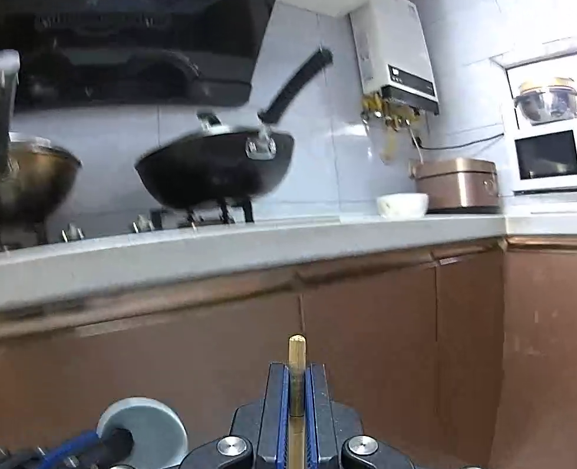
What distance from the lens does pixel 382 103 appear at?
1.300 m

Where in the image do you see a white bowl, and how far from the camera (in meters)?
(404, 204), 1.131 meters

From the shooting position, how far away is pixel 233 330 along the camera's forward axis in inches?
15.28

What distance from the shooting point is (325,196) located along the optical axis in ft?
3.945

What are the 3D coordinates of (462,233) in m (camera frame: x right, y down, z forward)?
(0.333, -0.009, 0.642)

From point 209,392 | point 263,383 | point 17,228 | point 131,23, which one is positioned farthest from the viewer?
point 131,23

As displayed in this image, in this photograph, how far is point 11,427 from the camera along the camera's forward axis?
9.51 inches

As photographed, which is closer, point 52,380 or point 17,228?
point 52,380

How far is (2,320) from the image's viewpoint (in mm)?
254

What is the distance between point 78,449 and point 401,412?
1.784 feet

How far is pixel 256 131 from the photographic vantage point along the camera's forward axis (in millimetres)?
590

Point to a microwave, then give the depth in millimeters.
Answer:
(557,158), 1025 millimeters

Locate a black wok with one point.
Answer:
(217, 169)

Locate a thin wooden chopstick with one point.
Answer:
(295,444)

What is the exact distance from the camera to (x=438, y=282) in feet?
1.976

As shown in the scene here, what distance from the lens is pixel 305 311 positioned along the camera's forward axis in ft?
1.447

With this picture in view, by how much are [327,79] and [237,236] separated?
3.457 ft

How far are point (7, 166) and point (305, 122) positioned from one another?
94.8 centimetres

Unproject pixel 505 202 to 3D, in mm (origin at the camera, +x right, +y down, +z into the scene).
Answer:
(847, -149, 1248)

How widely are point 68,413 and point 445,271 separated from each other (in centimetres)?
61.9

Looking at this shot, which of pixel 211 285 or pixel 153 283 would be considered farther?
pixel 211 285
